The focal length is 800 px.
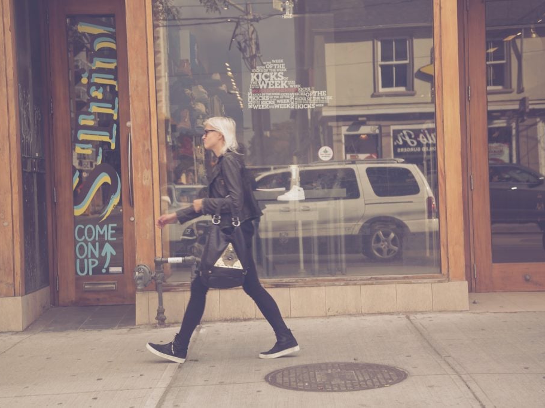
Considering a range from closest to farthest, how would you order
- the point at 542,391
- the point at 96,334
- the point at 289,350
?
the point at 542,391 → the point at 289,350 → the point at 96,334

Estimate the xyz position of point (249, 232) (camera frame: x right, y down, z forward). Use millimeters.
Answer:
(-178, 214, 6081)

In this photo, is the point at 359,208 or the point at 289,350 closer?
the point at 289,350

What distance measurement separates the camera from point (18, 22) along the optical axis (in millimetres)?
7884

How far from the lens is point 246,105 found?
773 centimetres

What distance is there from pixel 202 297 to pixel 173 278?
1.60 meters

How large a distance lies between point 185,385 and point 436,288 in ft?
9.76

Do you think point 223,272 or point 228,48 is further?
point 228,48

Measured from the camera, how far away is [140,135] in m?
7.57

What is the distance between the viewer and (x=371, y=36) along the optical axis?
771cm

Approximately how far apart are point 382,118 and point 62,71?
11.7ft

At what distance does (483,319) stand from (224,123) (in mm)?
3050

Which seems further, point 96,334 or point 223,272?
point 96,334

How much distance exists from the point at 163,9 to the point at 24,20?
154 cm

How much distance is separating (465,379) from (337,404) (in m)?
0.97

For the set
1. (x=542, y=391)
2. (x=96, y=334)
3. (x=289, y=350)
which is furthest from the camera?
(x=96, y=334)

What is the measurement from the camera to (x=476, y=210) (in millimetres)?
8400

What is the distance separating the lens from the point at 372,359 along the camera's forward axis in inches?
240

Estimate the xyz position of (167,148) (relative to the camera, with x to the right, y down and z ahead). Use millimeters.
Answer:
(-1006, -534, 7672)

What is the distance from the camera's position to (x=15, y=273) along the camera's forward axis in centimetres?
767

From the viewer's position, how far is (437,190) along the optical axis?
7667 millimetres

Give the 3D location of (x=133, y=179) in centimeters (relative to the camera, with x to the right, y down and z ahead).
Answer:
(-136, -24, 777)

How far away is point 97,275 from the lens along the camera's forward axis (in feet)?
28.9
